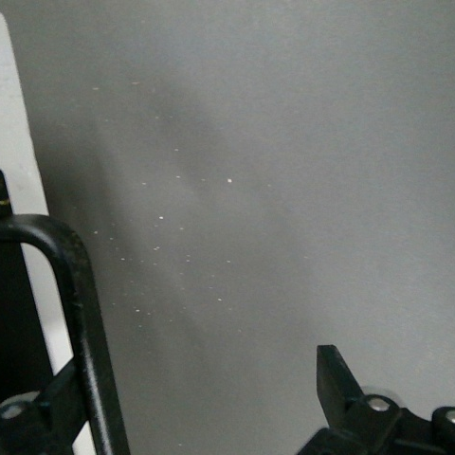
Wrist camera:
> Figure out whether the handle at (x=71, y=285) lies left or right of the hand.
left
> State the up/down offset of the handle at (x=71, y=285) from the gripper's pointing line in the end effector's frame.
up by 4.9 centimeters
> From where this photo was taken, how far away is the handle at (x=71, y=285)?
11.6 centimeters
